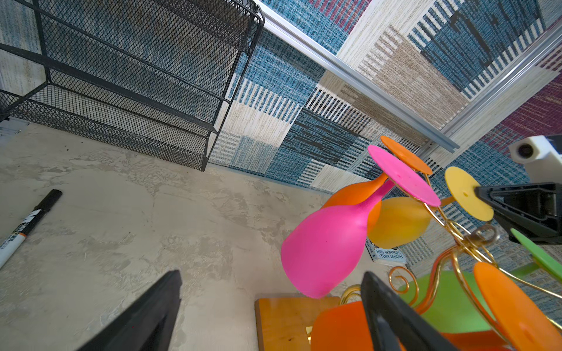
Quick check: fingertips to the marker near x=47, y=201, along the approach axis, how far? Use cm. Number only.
20.7
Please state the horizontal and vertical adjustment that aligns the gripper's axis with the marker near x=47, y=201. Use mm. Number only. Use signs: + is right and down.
(-358, 100)
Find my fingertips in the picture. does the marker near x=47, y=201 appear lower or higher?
higher
